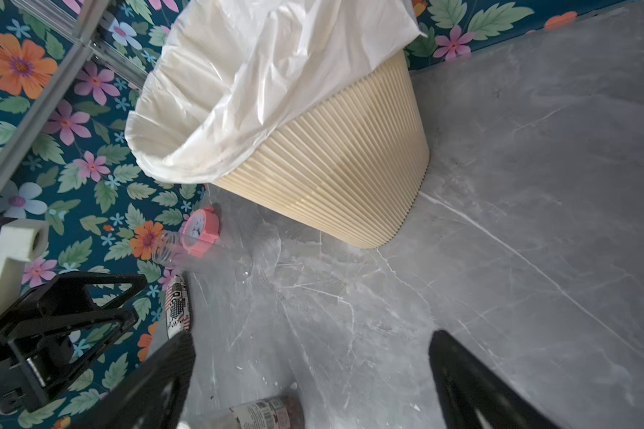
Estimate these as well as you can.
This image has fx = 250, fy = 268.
How far is the cream ribbed bin seen at (335, 170) from the end effector fingertips?
=> Around 14.0 cm.
